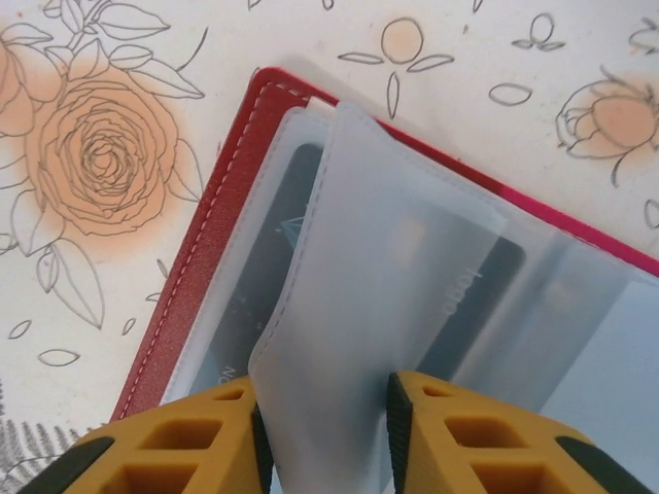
**Question:** Find the depth of the spot at pixel [372, 15].
**Answer:** about 8.7 centimetres

**Question:** Report the depth value at the spot at pixel [59, 362].
**Answer:** about 11.3 centimetres

**Question:** The spot at pixel [106, 379] nearer to the lens than the spot at pixel [250, 443]?
**Answer:** nope

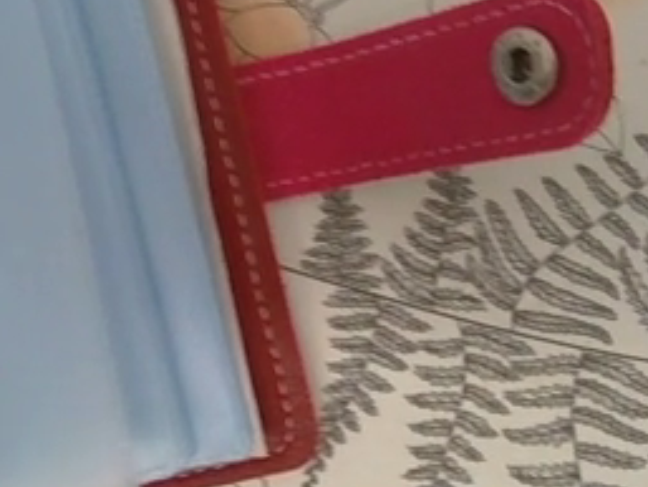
**Question:** Find the depth of the spot at pixel [177, 352].
**Answer:** about 15.6 centimetres

**Question:** Report the depth value at the spot at pixel [361, 410].
**Answer:** about 16.0 centimetres

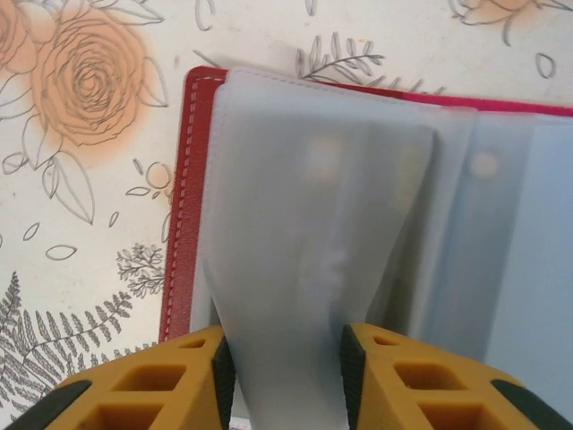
**Question:** Find the depth of the spot at pixel [103, 252].
**Answer:** about 11.6 centimetres

**Question:** Report the depth value at the spot at pixel [347, 64].
**Answer:** about 9.4 centimetres

